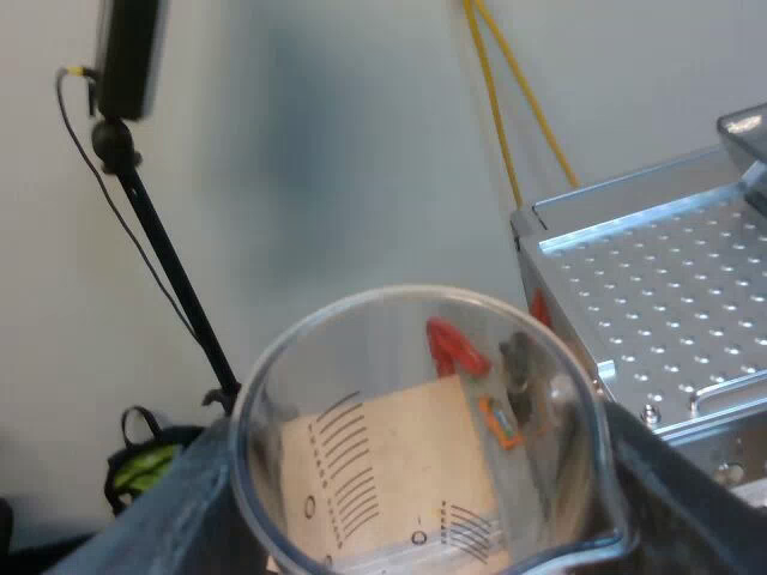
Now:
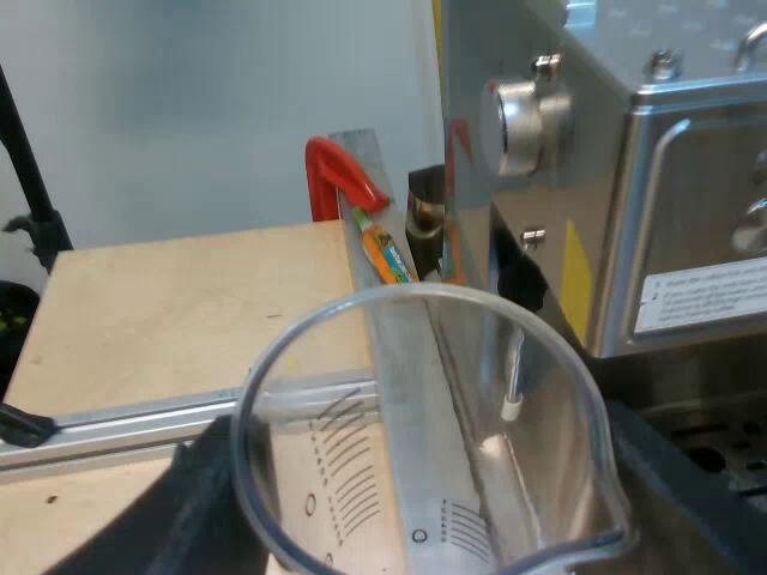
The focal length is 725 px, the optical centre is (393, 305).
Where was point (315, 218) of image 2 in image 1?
[439, 375]
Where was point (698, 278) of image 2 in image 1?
hidden
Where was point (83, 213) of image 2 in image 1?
[240, 362]
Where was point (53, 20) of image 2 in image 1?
[205, 224]
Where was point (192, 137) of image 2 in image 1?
[319, 289]
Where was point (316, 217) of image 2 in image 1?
[440, 374]
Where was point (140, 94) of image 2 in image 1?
[276, 265]
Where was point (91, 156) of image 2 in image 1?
[243, 317]
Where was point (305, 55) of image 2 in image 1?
[401, 212]
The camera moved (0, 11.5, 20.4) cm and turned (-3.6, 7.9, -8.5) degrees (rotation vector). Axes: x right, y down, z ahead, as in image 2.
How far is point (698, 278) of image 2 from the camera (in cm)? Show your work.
Match in image 1: hidden, so can't triangulate
Depth by eye ≈ 23.7 cm
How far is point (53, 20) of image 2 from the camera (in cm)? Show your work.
Match in image 1: (205, 224)
Lens distortion: small
With the camera's turn undone = (205, 224) rotated by (3.6, -7.9, 8.5) degrees = (110, 136)
Disparity in y = 136 − 20 = 116 px
Pixels from centre = 136 − 305 = -169 px
Depth = (focal length × move down − pixels from centre × move ahead) / disparity = (725 × 11.5 − (-169) × 20.4) / 116 = (8337.5 − (-3447.6)) / 116 = 11785.1 / 116 = 101.6 cm
